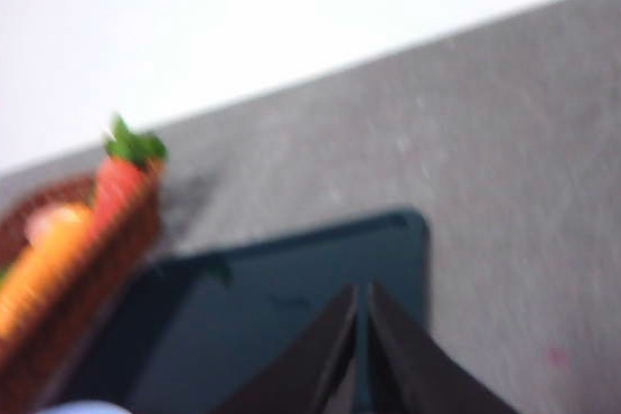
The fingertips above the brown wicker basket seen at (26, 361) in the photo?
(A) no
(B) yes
B
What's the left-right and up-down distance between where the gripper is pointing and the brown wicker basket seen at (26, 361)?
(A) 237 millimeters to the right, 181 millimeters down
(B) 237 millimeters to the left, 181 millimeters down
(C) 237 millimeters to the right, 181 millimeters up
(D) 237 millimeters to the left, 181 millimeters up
B
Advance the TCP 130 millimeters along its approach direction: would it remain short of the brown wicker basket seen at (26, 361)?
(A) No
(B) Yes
B
